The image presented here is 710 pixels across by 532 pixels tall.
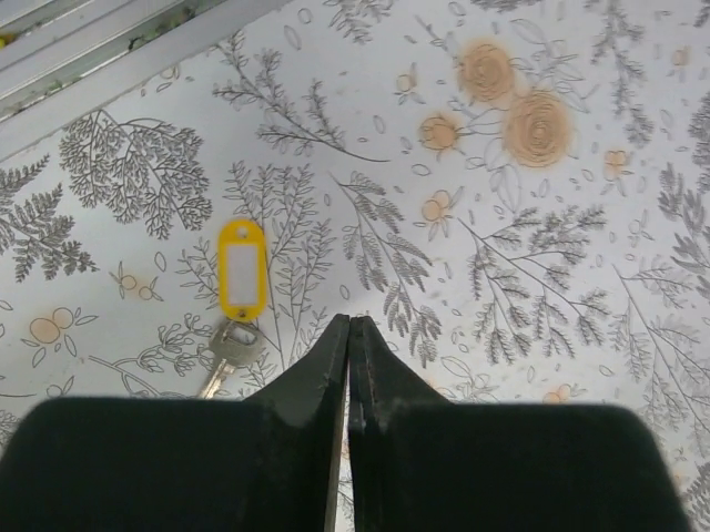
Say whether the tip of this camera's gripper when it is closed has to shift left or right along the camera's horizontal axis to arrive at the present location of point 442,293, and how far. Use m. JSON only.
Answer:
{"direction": "right", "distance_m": 0.049}

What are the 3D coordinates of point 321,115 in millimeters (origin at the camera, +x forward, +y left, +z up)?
(205, 17, 74)

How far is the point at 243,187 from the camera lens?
203 millimetres

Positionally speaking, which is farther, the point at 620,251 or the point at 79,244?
the point at 620,251

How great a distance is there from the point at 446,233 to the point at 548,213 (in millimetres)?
60

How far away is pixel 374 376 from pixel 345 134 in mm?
148

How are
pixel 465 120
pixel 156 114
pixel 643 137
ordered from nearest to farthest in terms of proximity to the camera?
1. pixel 156 114
2. pixel 465 120
3. pixel 643 137

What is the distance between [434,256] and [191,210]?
0.402 feet

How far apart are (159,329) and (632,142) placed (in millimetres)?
271

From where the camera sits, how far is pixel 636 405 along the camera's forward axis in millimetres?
268

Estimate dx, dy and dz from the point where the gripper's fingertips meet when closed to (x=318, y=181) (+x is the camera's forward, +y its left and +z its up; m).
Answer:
(0.060, 0.015, 0.063)

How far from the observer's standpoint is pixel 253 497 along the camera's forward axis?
0.104 feet

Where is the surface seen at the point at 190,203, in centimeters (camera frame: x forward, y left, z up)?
(20.0, 7.8, 3.2)

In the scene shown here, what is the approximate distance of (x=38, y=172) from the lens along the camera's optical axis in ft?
0.61

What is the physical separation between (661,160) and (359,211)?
179mm

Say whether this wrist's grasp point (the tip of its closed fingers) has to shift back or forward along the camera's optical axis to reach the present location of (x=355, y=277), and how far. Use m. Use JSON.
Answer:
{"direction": "forward", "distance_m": 0.071}

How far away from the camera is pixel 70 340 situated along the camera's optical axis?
19.9cm

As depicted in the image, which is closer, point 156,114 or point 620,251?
point 156,114

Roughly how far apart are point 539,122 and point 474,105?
0.04 metres

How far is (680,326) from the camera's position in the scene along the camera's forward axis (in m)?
0.27

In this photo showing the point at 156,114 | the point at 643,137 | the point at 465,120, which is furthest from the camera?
the point at 643,137

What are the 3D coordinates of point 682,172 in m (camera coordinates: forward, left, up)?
(0.249, -0.190, 0.058)

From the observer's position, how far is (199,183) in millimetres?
199

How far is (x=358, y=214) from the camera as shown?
0.707 ft

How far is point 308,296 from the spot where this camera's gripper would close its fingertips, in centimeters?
7.1

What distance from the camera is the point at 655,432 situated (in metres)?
0.28
